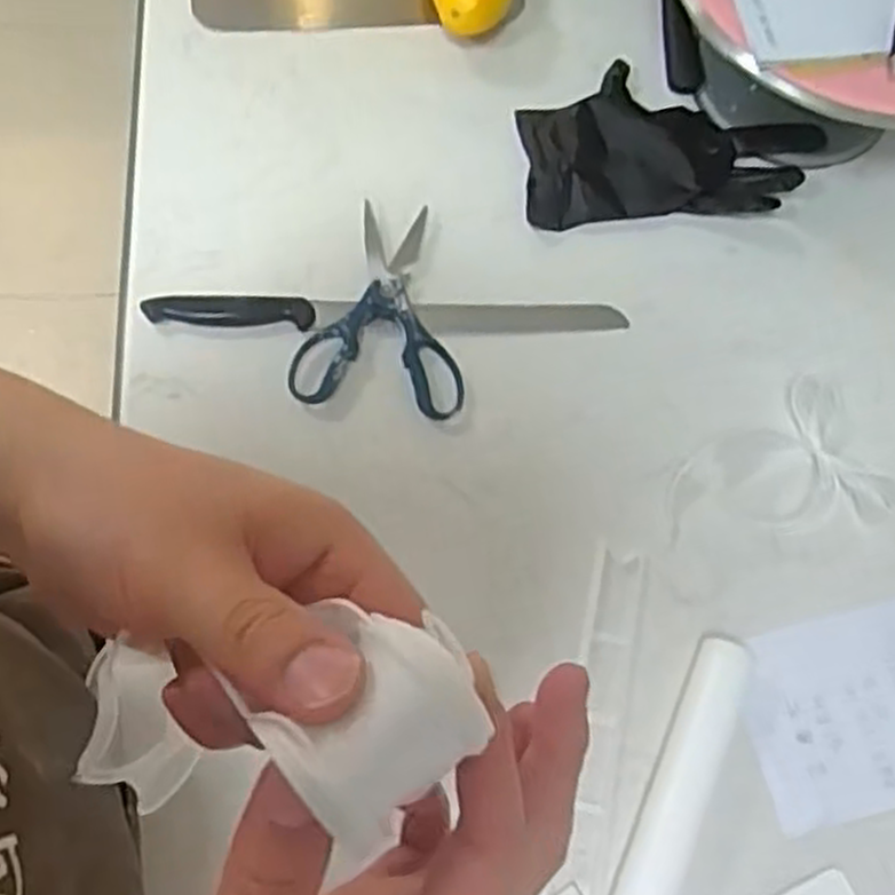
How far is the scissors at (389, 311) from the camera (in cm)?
69.0
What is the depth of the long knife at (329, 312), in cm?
68.8
